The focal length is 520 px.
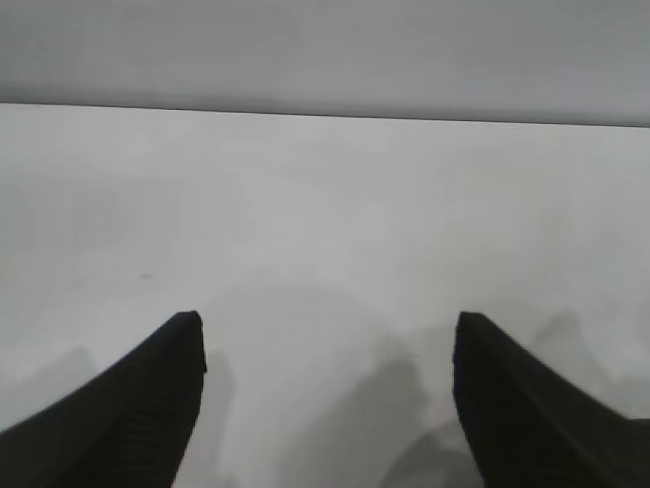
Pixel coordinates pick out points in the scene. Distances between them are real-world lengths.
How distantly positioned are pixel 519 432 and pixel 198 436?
0.588 feet

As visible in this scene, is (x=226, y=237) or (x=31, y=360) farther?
(x=226, y=237)

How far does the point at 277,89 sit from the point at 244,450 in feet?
0.773

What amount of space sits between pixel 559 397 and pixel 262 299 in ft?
0.667

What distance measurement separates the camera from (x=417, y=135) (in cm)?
39.8

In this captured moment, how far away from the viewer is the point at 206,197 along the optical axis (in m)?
0.282

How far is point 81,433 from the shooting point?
0.072 m

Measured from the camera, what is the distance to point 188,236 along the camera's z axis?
0.877ft

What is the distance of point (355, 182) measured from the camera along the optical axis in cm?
34.2

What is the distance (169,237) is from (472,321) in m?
0.187

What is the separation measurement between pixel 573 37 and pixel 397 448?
0.347 meters

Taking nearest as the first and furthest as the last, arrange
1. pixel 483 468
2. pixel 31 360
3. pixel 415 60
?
pixel 483 468, pixel 31 360, pixel 415 60

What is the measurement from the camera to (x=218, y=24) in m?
0.304

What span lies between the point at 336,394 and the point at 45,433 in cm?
21.4

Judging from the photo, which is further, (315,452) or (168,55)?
(168,55)

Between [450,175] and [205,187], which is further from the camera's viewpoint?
[450,175]

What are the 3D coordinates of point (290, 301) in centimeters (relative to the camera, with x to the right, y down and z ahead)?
(-2.2, 3.9, 28.2)

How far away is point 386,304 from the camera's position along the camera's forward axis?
1.032ft

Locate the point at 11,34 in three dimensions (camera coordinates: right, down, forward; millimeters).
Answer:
(-161, -99, 267)

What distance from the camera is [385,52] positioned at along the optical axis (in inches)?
14.59

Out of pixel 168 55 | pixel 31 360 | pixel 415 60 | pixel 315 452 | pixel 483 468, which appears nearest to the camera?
pixel 483 468

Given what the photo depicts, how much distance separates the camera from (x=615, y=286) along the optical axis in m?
0.447

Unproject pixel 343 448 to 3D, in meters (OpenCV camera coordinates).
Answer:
(0.006, 0.110, 0.264)
